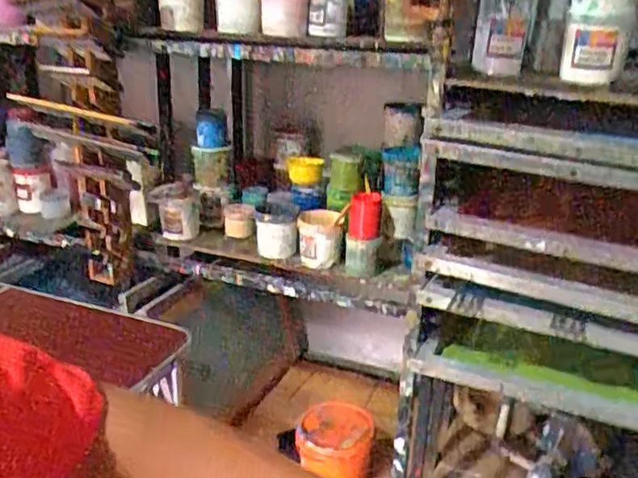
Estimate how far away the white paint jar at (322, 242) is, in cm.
163.8
